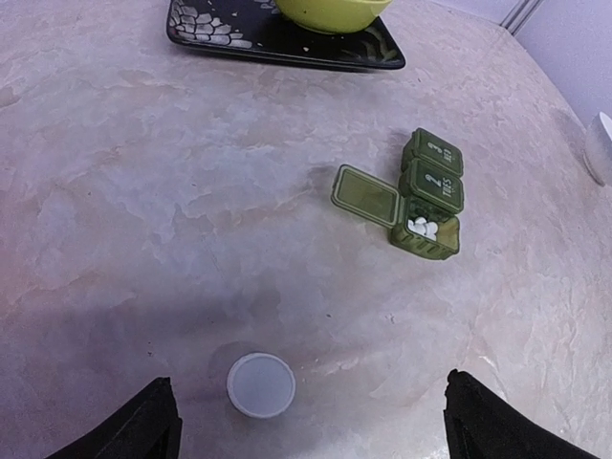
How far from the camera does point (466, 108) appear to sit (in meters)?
0.301

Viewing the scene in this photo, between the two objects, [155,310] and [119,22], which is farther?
[119,22]

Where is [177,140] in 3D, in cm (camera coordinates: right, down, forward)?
(-7.8, -5.4, 18.9)

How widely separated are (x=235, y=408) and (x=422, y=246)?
0.437 feet

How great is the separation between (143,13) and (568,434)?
50.5 centimetres

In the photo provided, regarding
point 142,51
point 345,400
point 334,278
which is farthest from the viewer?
point 142,51

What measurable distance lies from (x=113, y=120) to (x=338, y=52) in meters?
0.187

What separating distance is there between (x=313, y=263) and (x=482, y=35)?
50.9cm

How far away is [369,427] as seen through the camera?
0.149 m

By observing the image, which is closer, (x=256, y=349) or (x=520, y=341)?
(x=256, y=349)

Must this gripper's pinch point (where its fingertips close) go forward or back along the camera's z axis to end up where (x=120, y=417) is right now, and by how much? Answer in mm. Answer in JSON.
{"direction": "back", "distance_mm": 27}

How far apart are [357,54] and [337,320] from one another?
0.217m

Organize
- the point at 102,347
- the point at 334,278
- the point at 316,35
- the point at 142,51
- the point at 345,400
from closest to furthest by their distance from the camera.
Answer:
the point at 102,347
the point at 345,400
the point at 334,278
the point at 142,51
the point at 316,35

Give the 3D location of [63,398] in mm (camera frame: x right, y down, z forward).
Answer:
(-112, 77, 113)

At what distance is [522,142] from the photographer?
313mm

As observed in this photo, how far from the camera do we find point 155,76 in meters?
0.206

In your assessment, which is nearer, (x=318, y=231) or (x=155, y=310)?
(x=155, y=310)

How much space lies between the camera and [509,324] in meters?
0.201

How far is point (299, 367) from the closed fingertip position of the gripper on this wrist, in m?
0.062

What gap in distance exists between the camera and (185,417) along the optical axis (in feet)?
0.423

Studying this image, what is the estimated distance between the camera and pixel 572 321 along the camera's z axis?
0.736 feet

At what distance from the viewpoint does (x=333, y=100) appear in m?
0.242

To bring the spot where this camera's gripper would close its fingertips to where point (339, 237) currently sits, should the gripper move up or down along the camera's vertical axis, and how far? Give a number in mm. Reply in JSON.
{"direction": "up", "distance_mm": 46}

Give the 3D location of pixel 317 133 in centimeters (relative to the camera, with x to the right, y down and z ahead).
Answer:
(0.7, -6.5, 22.2)

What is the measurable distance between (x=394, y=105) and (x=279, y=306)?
19.2cm

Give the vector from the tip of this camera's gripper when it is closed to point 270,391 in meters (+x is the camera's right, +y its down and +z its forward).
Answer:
(-0.017, 0.019, 0.040)

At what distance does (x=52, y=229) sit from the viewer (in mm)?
144
